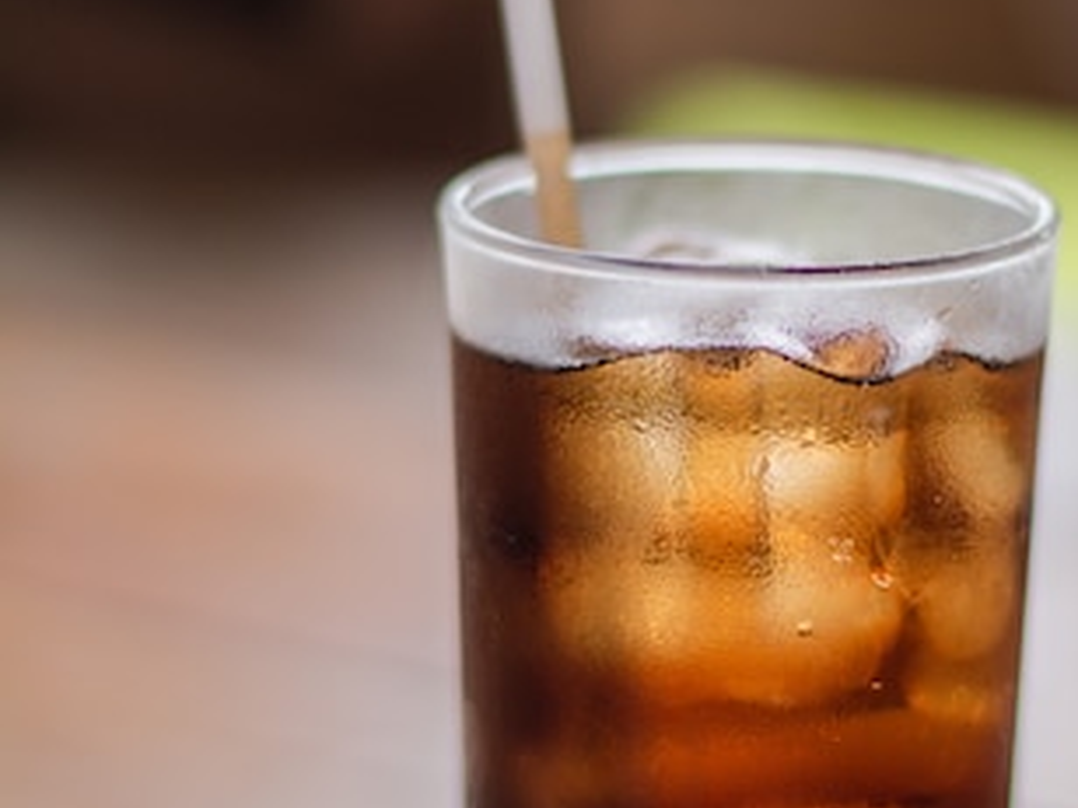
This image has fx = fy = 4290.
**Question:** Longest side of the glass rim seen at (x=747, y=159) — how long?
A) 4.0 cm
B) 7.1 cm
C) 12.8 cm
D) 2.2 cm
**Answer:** B

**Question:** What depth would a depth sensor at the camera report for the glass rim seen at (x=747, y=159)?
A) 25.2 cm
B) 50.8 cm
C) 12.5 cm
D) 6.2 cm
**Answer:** B

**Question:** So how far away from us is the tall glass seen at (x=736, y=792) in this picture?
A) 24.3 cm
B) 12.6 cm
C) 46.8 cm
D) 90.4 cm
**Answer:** C

